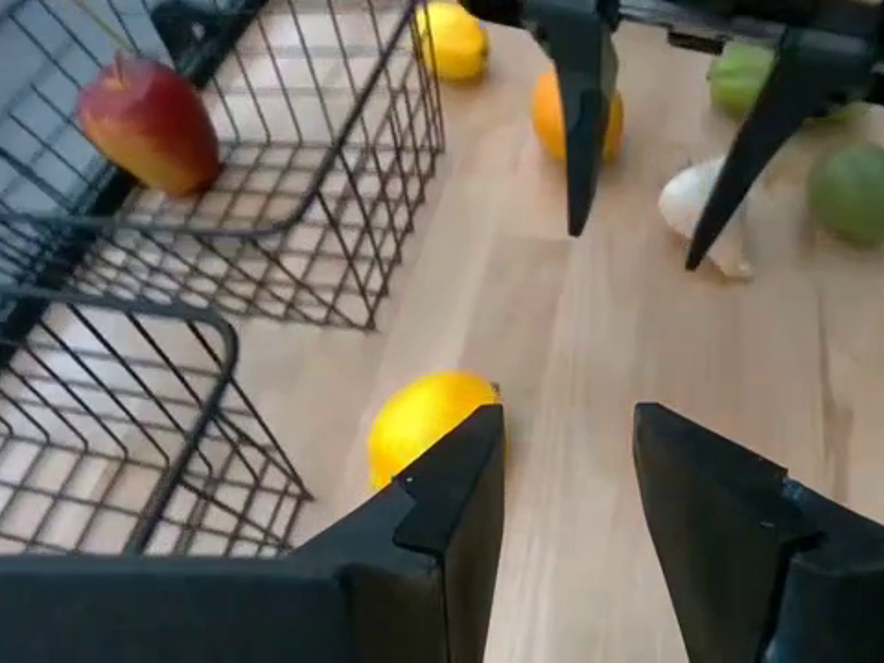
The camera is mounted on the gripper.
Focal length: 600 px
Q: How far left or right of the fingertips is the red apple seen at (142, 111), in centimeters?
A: That's 25.6 centimeters to the left.
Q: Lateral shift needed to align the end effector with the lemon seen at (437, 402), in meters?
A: 0.045 meters to the left, approximately.
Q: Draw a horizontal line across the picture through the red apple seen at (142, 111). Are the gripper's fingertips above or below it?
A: The gripper's fingertips appear below the red apple seen at (142, 111) in the picture.
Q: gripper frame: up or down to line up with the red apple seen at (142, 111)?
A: It's up.
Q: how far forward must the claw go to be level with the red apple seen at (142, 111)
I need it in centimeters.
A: That'd be 31.9 centimeters.
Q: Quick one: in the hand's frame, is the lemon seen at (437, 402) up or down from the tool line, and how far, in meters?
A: Move 0.064 meters down.
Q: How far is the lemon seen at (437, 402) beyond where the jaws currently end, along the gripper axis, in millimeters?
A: Around 146 millimeters forward.
